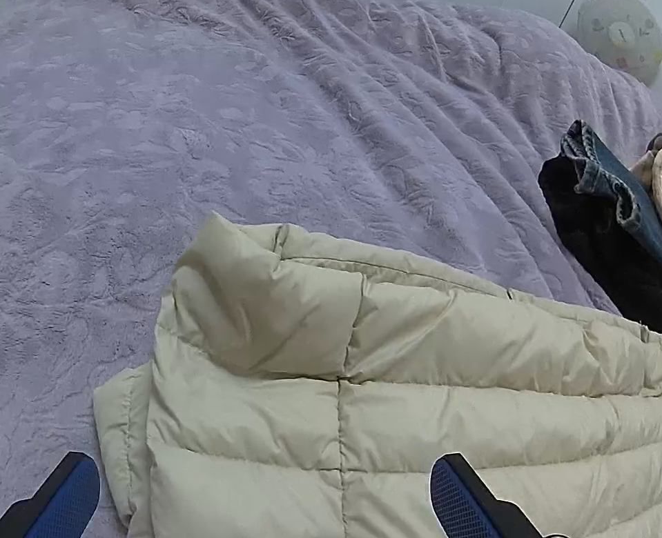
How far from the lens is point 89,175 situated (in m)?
0.28

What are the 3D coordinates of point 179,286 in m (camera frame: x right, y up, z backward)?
(-0.065, -0.007, -0.176)

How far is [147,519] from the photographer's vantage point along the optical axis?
136 millimetres

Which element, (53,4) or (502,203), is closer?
(502,203)

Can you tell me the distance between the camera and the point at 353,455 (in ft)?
0.55

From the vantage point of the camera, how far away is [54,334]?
0.20 meters

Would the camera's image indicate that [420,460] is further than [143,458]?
Yes

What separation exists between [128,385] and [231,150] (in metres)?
0.24

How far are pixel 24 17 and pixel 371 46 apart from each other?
563mm

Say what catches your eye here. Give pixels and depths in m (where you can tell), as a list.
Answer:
- cream quilted puffer jacket (397, 417)
- purple bedspread (52, 156): 0.289 m

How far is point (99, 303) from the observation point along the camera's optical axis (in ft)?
0.72

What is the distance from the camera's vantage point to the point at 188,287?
175mm

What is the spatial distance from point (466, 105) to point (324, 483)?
0.60 metres

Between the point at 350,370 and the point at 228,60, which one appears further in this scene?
the point at 228,60

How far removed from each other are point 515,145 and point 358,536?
592 millimetres

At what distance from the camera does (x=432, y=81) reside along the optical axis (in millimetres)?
632

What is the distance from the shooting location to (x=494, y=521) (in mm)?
78

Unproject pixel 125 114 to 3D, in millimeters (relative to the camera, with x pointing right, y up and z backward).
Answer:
(-186, 154, -352)
